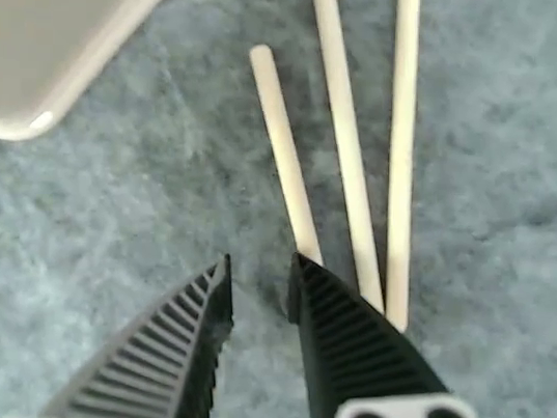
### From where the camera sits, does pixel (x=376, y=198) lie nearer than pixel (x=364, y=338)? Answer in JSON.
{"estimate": false}

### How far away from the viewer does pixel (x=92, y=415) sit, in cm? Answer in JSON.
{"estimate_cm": 8.0}

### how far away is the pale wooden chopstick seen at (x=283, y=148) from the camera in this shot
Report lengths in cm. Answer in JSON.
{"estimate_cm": 13.6}

